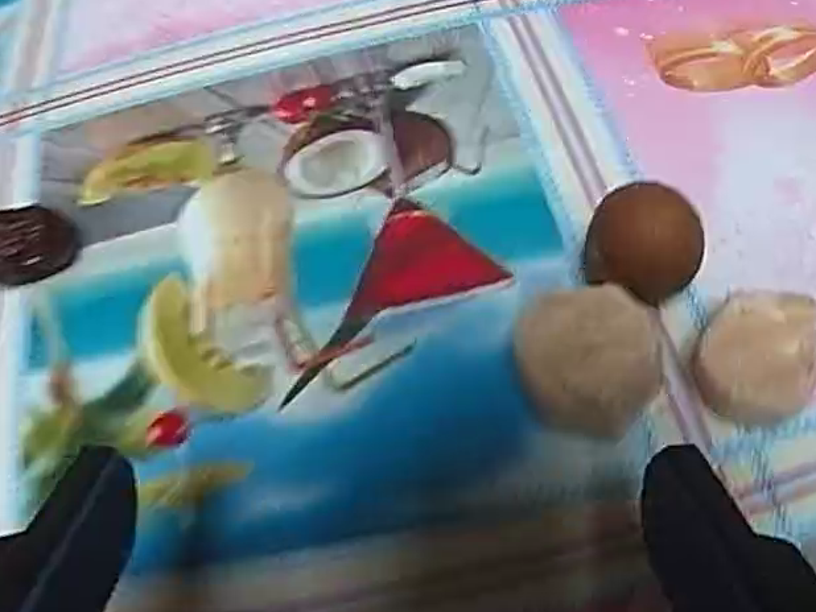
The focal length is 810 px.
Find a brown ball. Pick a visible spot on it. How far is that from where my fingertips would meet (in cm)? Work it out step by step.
Where the fingertips would meet: at (382, 462), depth ≈ 13.1 cm
Brown ball: at (639, 242), depth ≈ 14.2 cm
Forward = object depth − fingertip depth = 14.2 − 13.1 = 1.1 cm
Right of the fingertips ≈ 4.7 cm
Down from the fingertips ≈ -3.6 cm
Distance = √(forward² + right² + down²) = √(1.1² + 4.7² + (-3.6)²) = 6.0 cm
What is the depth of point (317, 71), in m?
0.209
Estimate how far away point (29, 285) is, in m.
0.182
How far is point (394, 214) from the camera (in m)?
0.179
